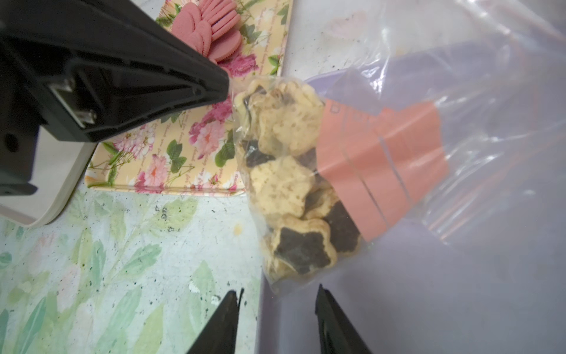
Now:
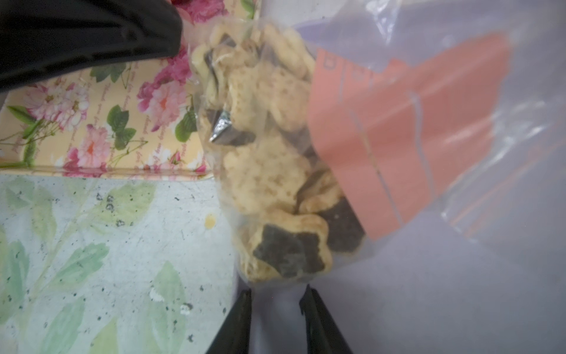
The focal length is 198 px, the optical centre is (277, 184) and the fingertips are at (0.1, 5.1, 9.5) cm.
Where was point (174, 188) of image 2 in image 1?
[212, 203]
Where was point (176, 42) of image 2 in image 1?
[225, 92]
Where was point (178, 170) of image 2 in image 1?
[216, 188]
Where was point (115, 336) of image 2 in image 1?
[161, 318]
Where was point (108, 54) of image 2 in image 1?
[183, 104]
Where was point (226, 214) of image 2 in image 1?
[251, 223]
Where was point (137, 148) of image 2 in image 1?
[186, 171]
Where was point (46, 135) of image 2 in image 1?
[124, 162]
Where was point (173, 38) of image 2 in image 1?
[223, 90]
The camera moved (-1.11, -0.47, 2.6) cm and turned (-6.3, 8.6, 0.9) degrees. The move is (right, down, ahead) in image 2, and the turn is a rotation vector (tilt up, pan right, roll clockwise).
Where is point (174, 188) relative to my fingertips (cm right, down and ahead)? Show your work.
In image 1: (212, 203)
Lens distortion: small
Corrected for the turn = (212, 203) rotated by (6.3, -8.6, -0.9) degrees = (178, 183)
Parallax in y = 183 - 188 = -5 px, too small to triangulate
Estimated depth ≈ 13.1 cm
Right of the camera = (x - centre x) · depth / focal length = (174 - 277) · 13.1 / 198 = -6.8 cm
Down from the camera = (y - centre y) · depth / focal length = (188 - 184) · 13.1 / 198 = 0.3 cm
Offset = (right, down, depth) - fingertips = (-6.8, 0.3, 13.1) - (0.1, 5.1, 9.5) = (-6.9, -4.8, 3.6) cm
Between the fingers? no
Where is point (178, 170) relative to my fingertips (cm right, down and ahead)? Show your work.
In image 1: (216, 188)
Lens distortion: small
Corrected for the turn = (216, 188) rotated by (6.3, -8.6, -0.9) degrees = (181, 167)
Parallax in x = 181 - 178 = 3 px, too small to triangulate
Estimated depth ≈ 13.0 cm
Right of the camera = (x - centre x) · depth / focal length = (178 - 277) · 13.0 / 198 = -6.5 cm
Down from the camera = (y - centre y) · depth / focal length = (170 - 184) · 13.0 / 198 = -0.9 cm
Offset = (right, down, depth) - fingertips = (-6.5, -0.9, 13.0) - (0.1, 5.1, 9.5) = (-6.6, -6.0, 3.5) cm
Between the fingers? no
